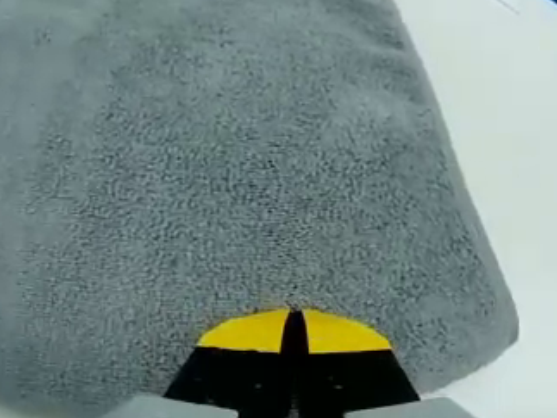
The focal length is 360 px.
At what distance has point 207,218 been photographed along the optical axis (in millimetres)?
131

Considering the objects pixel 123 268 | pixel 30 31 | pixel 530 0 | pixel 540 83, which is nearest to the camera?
pixel 123 268

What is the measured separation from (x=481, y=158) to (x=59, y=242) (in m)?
0.205

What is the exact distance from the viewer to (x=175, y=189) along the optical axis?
0.436 feet

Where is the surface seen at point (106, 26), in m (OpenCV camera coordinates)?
(-0.091, -0.091, 0.157)

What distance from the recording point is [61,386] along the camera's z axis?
0.099m

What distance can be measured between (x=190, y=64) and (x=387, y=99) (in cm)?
9.6

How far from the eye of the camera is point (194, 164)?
0.138 meters

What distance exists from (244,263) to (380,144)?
78mm

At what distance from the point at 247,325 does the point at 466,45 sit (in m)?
0.235

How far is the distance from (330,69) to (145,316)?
136 millimetres

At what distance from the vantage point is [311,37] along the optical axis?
175mm

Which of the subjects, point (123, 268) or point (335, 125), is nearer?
point (123, 268)

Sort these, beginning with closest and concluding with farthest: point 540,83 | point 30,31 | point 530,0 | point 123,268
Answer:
1. point 123,268
2. point 30,31
3. point 540,83
4. point 530,0

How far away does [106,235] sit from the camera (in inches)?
4.78

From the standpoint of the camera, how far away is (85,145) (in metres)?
0.133

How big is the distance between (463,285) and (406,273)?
27 millimetres

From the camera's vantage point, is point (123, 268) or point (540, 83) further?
point (540, 83)

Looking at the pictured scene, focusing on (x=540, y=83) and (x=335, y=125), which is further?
(x=540, y=83)

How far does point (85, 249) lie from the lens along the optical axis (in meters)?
0.118

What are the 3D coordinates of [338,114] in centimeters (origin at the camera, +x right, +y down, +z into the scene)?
(2.7, -4.1, 15.7)

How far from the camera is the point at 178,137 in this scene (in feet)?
0.463

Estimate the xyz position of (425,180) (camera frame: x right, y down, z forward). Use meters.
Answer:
(0.063, -0.011, 0.149)
